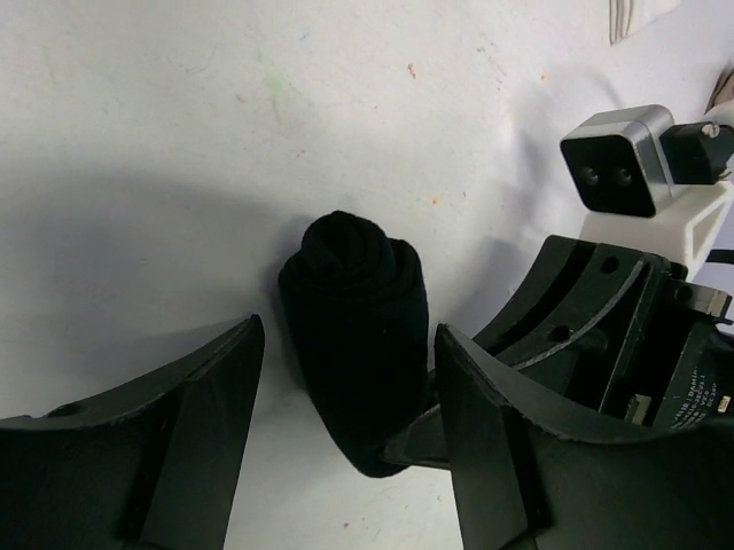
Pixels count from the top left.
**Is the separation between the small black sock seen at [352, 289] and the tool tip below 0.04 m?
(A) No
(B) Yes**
B

